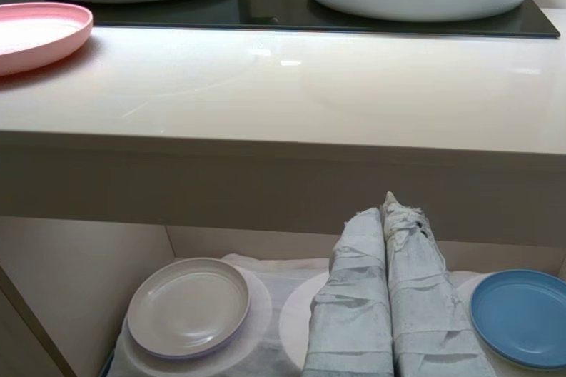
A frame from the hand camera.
Prompt: The cream plate @ (x=189, y=302) should sit in the middle of the final image. Trimming is not allowed, only adding canvas: which side, left or right?
Response: left

Prompt: Gust hitting the pink plate @ (x=2, y=40) on its outward-facing side: would it move right or left in the photo?
Response: right

